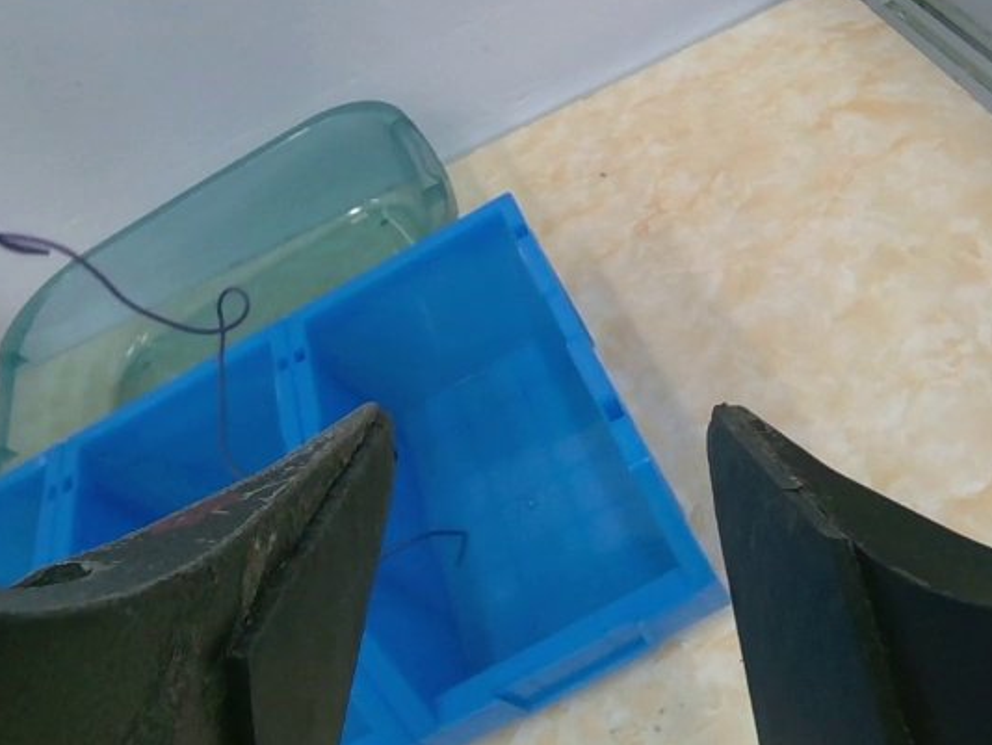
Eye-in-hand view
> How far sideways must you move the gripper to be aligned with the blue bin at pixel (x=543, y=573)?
left 1.3 cm
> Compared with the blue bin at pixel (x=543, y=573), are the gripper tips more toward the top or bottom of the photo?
top
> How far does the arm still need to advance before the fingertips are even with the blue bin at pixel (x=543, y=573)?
9.2 cm
